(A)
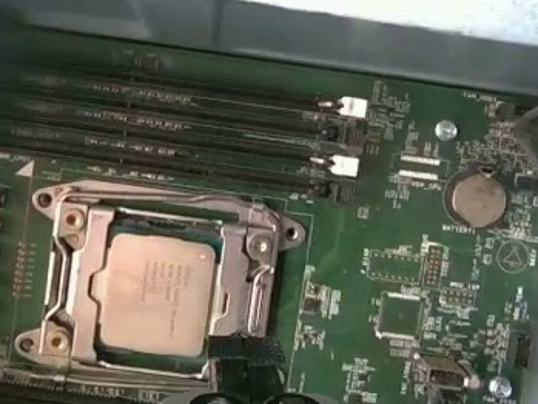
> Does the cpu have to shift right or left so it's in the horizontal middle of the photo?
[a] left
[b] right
b
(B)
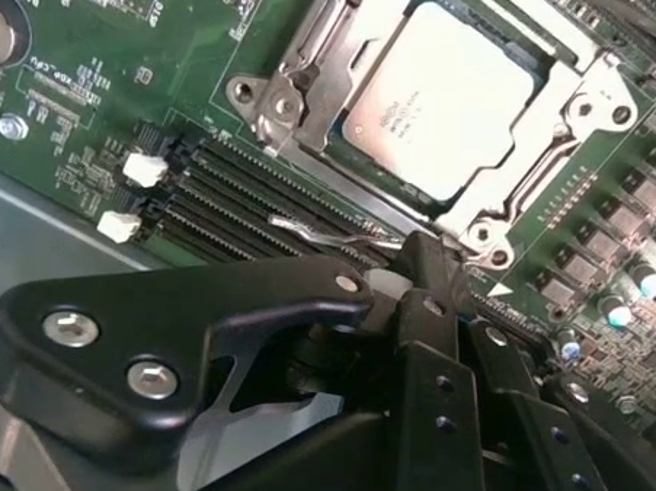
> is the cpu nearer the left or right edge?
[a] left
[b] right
b
